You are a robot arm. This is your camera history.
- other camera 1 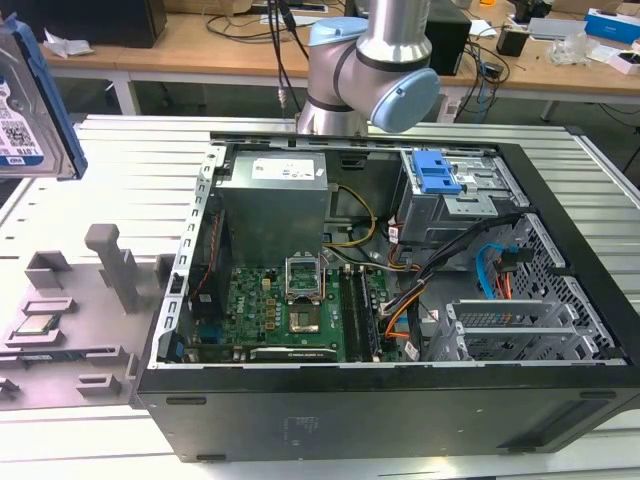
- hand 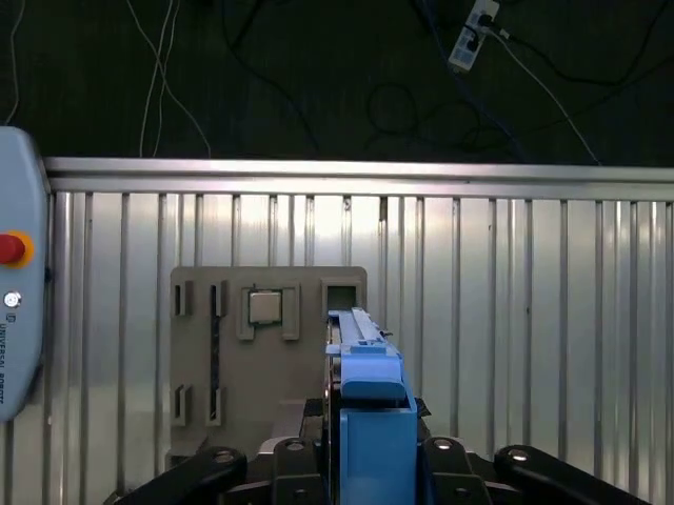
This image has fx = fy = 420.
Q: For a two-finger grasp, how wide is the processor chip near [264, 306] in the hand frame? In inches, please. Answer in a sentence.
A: To fit around the processor chip near [264, 306] in the hand frame, the fingers should spread 1.3 in.
